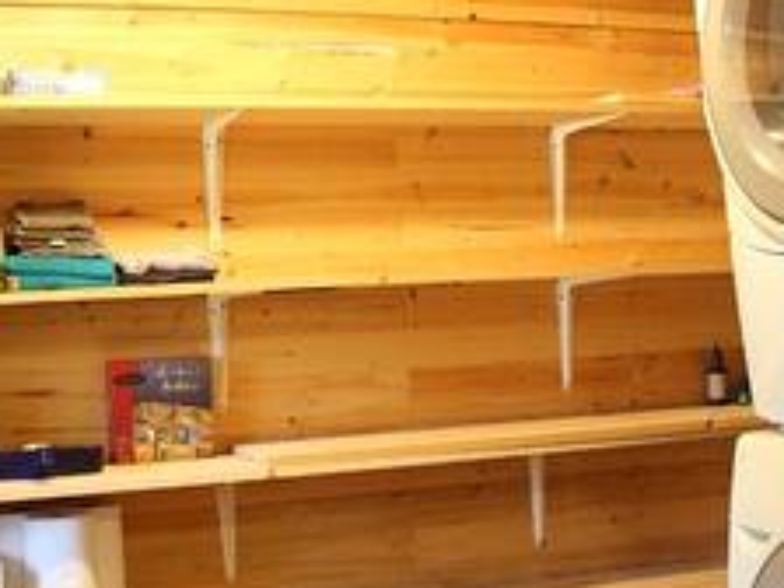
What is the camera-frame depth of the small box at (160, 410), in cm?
303.7
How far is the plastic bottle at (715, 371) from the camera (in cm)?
357.0
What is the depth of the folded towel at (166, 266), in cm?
283.2
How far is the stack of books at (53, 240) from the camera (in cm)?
277.5
